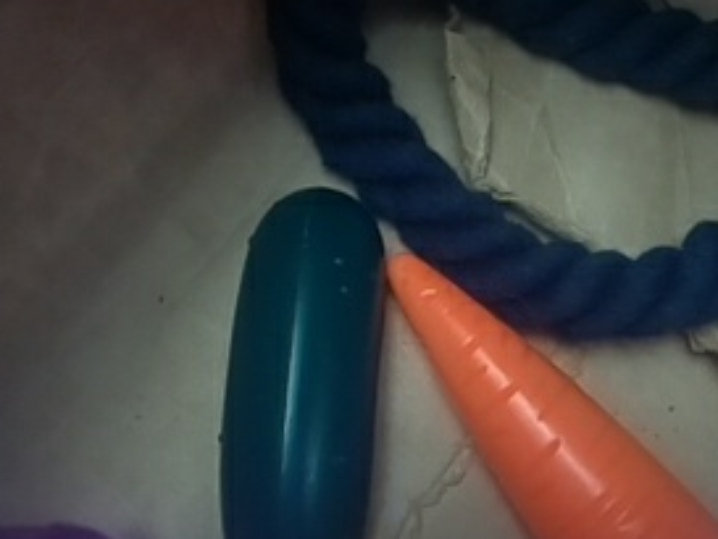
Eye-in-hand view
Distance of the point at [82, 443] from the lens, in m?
0.162 m
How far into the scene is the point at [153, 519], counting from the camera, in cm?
16.1 cm
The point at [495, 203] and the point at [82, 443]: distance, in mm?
88 mm
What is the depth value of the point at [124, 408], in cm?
16.4 cm
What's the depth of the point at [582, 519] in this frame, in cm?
14.6 cm
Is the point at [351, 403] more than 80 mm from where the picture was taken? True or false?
True
